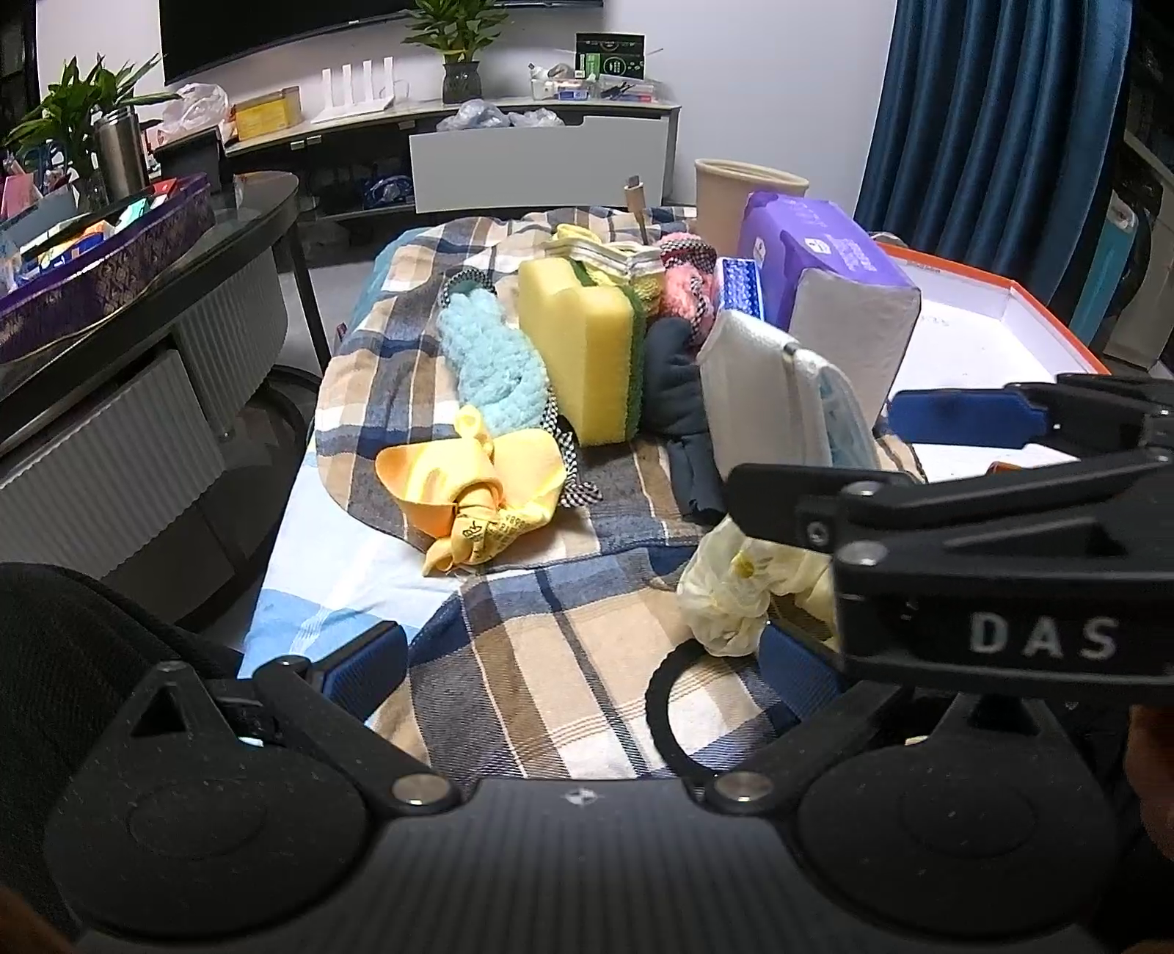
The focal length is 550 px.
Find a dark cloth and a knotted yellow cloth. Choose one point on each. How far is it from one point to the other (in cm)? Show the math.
Dark cloth: at (674, 409), depth ≈ 25.8 cm
Knotted yellow cloth: at (475, 492), depth ≈ 21.1 cm
Offset in the image plane ≈ 9.5 cm
Depth offset = 25.8 - 21.1 = 4.7 cm
Straight-line distance = √(offset in the image plane² + depth offset²) = √(9.5² + 4.7²) = 10.6 cm
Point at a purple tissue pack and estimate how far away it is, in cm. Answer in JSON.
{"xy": [789, 233], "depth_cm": 26.1}
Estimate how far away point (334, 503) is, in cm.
24.6
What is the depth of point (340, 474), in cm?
25.9
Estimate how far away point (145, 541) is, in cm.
40.8
